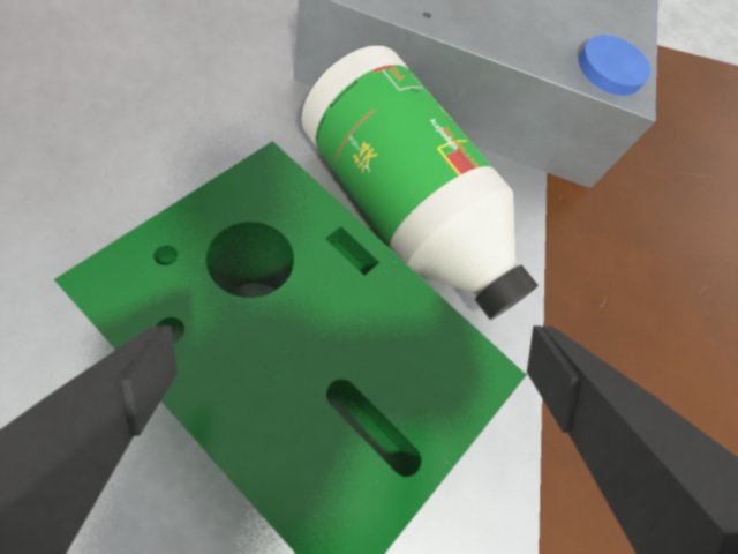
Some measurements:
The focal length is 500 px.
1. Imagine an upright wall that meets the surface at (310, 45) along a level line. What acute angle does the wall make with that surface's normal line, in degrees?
90 degrees
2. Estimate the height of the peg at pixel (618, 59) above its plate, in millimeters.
7mm
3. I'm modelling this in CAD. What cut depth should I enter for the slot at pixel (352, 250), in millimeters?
14mm
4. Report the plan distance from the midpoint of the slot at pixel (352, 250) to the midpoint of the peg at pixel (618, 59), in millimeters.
206mm
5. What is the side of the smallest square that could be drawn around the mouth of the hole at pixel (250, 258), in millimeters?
36mm
